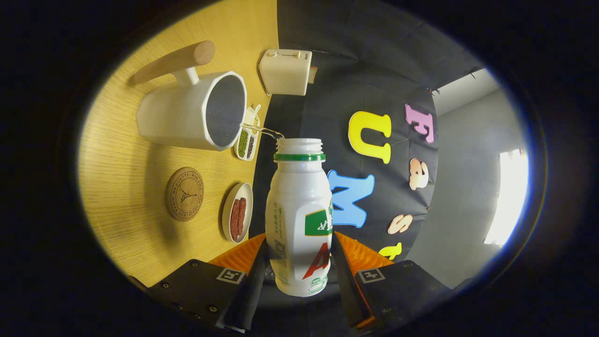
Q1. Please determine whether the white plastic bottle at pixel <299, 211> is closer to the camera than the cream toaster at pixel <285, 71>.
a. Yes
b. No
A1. a.

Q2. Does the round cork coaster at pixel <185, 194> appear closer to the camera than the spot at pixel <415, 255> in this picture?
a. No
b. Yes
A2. b.

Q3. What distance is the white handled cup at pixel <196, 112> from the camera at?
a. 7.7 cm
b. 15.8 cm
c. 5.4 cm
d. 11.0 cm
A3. a.

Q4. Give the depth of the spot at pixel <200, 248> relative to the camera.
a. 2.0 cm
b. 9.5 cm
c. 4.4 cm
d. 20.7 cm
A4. d.

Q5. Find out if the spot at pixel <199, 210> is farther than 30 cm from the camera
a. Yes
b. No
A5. b.

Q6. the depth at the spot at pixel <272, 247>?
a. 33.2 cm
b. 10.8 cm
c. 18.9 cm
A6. b.

